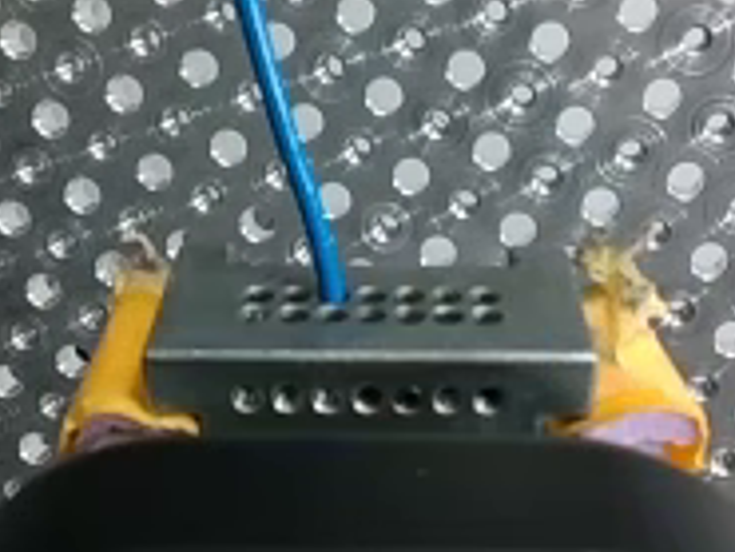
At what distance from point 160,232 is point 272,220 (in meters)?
0.03

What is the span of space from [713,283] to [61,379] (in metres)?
0.17

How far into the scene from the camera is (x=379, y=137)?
28.1 cm

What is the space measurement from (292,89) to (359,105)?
17 mm

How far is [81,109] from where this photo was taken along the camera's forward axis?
0.948ft

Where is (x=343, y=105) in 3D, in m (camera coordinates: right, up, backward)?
(-0.006, 0.040, -0.280)

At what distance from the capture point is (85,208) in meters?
0.30

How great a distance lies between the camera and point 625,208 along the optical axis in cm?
27.7

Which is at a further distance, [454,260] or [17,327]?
[17,327]

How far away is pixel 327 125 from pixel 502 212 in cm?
4.6

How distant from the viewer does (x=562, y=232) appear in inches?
11.09

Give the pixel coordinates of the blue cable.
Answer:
(252, 33)

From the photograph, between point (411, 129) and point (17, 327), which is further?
point (17, 327)

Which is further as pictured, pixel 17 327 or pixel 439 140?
pixel 17 327

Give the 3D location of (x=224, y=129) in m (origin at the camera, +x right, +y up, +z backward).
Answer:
(-0.034, 0.035, -0.286)

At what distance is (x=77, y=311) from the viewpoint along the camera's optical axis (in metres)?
0.31

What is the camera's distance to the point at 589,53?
10.55 inches

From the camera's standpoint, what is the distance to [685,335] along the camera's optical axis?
28.5 centimetres

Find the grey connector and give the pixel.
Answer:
[363,331]
